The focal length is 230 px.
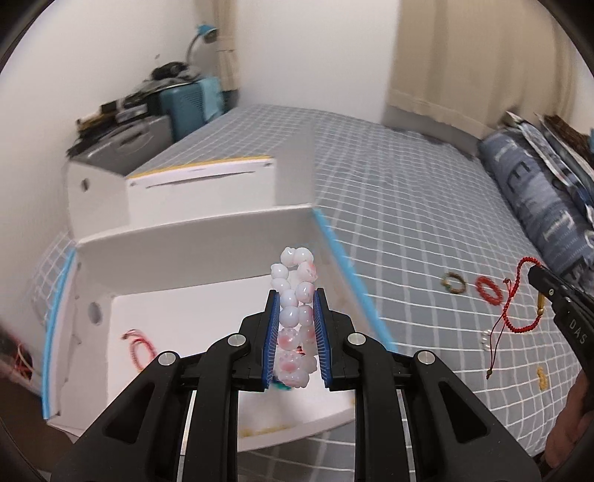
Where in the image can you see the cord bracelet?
[520, 308]

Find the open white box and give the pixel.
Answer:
(208,260)

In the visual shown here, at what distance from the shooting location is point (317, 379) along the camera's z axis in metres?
0.24

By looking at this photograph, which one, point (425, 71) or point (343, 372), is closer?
point (343, 372)

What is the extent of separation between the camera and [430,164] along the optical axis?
31.86 inches

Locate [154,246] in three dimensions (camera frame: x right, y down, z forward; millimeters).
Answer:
(-175, 4, 246)

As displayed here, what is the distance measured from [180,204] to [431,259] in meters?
0.53

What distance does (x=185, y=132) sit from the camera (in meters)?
0.88

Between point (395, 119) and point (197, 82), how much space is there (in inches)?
40.69

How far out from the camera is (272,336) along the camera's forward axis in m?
0.09

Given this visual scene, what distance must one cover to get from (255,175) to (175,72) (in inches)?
34.32

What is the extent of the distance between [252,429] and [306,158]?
345 mm

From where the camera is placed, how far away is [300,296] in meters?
0.12

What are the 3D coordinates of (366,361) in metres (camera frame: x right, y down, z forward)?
(0.023, 0.038, 0.063)

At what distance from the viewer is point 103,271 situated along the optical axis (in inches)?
9.35

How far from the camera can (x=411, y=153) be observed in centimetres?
85.5

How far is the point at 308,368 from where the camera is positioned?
10.5 centimetres

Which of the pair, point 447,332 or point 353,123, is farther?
point 353,123

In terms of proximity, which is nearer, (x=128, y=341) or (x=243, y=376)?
(x=243, y=376)
